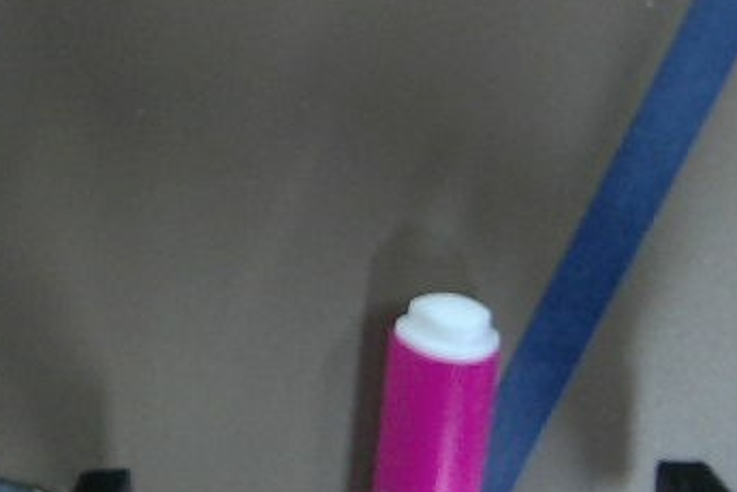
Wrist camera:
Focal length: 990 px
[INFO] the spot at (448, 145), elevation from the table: 0.0 in
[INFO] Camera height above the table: 5.8 in
